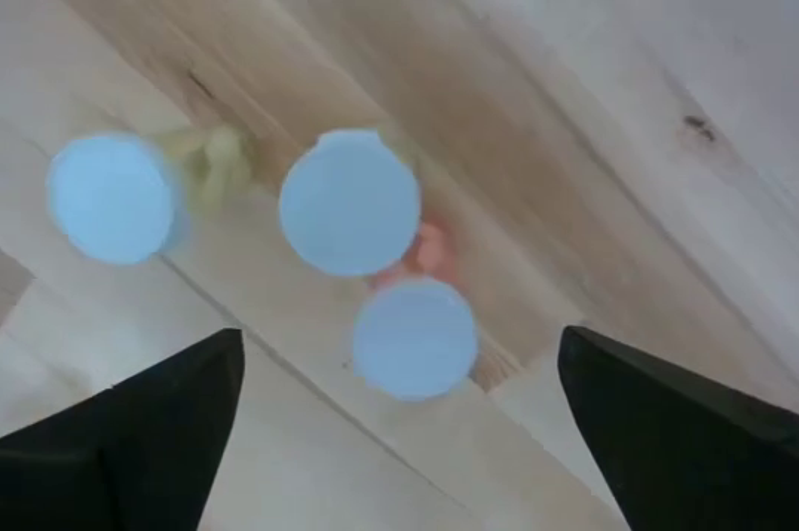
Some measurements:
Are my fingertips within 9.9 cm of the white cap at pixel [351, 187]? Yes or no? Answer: Yes
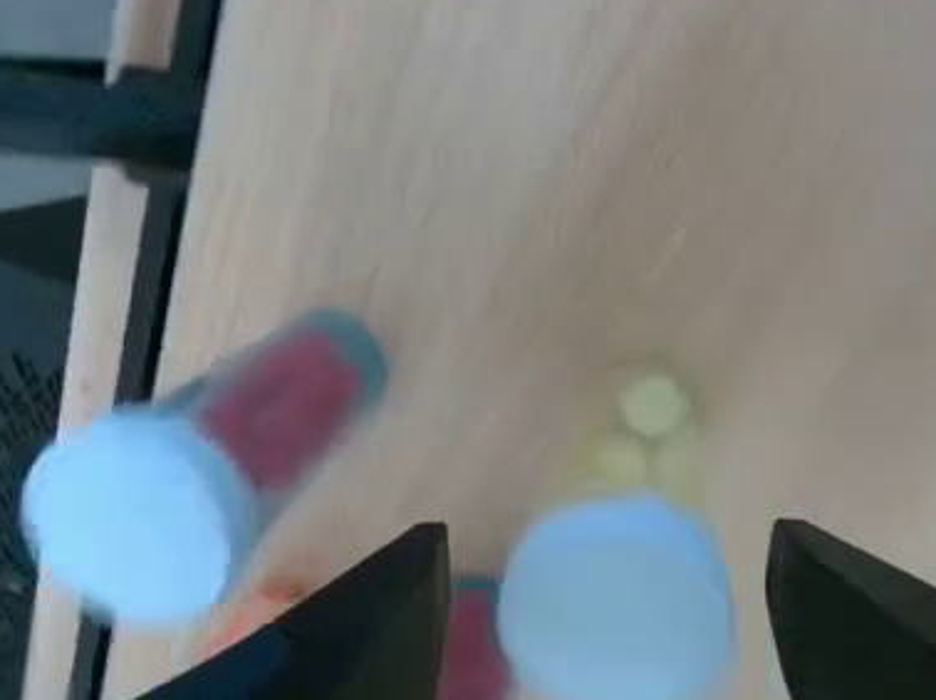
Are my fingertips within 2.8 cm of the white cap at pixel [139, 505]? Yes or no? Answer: No
